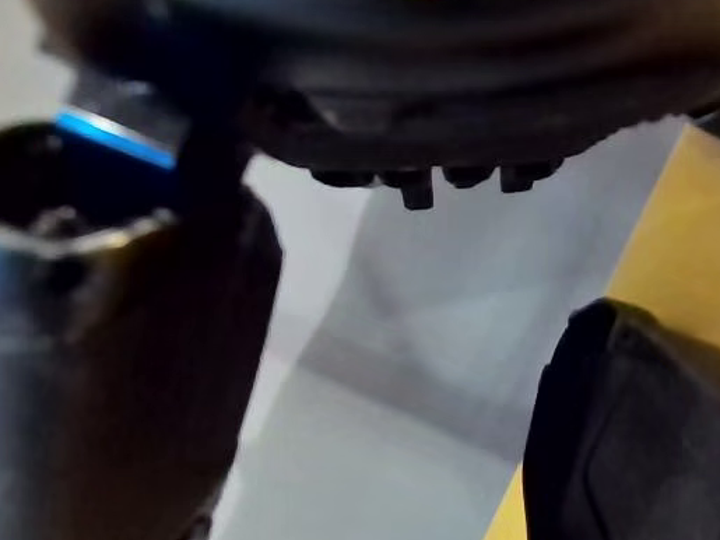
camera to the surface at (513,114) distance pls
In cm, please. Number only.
6.0
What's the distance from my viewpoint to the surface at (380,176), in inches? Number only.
3.8
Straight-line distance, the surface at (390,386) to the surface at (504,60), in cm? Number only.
70.0
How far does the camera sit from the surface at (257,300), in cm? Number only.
7.2
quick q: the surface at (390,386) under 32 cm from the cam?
No.
